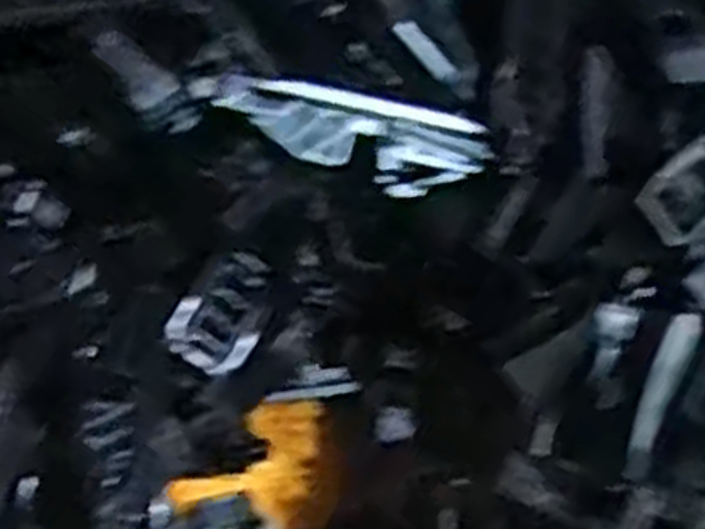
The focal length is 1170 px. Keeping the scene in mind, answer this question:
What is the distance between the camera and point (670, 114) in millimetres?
305

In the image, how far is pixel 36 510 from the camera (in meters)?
0.301

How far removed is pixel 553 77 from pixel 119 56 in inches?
4.36

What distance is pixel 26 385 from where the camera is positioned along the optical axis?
0.300 m

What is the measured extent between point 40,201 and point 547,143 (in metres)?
0.127

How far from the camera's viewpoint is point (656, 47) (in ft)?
1.011

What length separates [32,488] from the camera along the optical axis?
304mm

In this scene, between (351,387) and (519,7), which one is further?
(351,387)

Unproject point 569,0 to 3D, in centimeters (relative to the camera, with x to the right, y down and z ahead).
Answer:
(5.8, -7.0, 31.6)

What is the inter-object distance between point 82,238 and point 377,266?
7.8 cm

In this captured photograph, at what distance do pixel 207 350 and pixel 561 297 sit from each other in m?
0.092

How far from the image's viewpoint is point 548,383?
0.940 ft

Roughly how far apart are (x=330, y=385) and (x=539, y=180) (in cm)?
9.2

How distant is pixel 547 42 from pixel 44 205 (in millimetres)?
136

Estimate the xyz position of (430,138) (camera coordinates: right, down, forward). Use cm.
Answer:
(1.9, -3.1, 29.7)

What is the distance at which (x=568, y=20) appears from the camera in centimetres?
31.4

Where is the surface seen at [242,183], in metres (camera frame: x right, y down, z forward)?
(-0.027, -0.020, 0.292)

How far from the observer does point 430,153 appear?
297 mm

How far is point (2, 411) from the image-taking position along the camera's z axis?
293 millimetres
